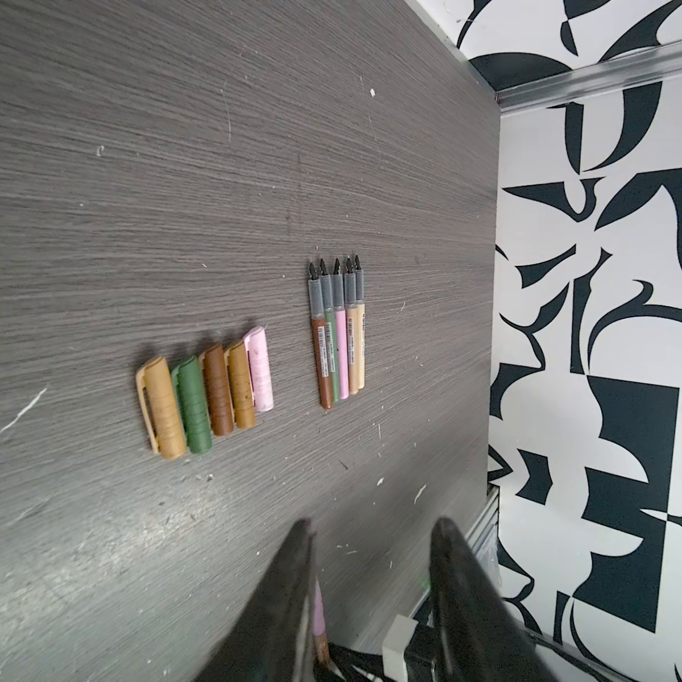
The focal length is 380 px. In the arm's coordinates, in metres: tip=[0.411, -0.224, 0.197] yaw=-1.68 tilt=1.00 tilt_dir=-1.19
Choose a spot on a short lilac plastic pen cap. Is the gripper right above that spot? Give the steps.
Short lilac plastic pen cap: pixel (257, 337)
Spot straight below the gripper: (84, 419)
Error right in the image ≈ 0.101 m
Error up in the image ≈ 0.034 m
Image right, in the arm's axes = (cos(yaw), sin(yaw)) = (cos(-1.68), sin(-1.68)) = (-0.109, -0.994)
Image up, in the arm's axes = (-sin(yaw), cos(yaw)) = (0.994, -0.109)
Move = error right · image right + error up · image up = 0.101 · (-0.109, -0.994) + 0.034 · (0.994, -0.109) = (0.023, -0.104) m
New position = tip + move = (0.411, -0.224) + (0.023, -0.104) = (0.434, -0.328) m
Length of the move = √(0.023² + (-0.104)²) = 0.107 m
Lined up (within 0.02 m)? 0.107 ≥ 0.02, so no
